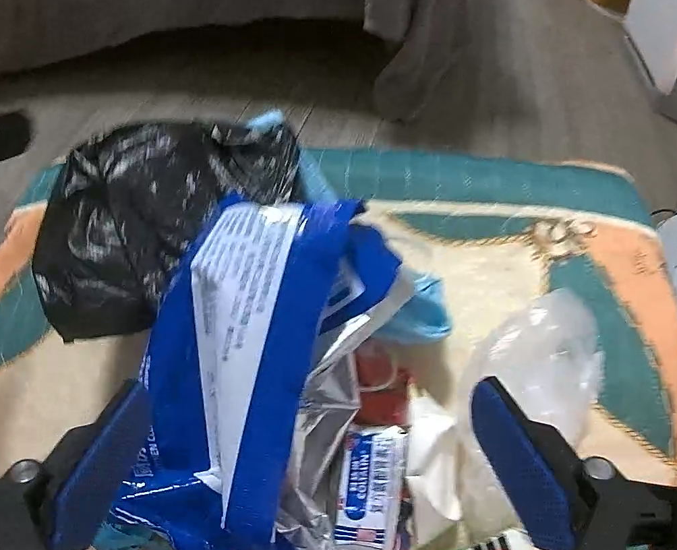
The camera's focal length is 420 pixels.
the spot at pixel (245,158) depth (from camera) - 20.4 cm
the spot at pixel (173,221) distance from viewpoint - 17.4 cm
est. distance the spot at pixel (15,116) to the spot at pixel (642,355) - 32.6 cm
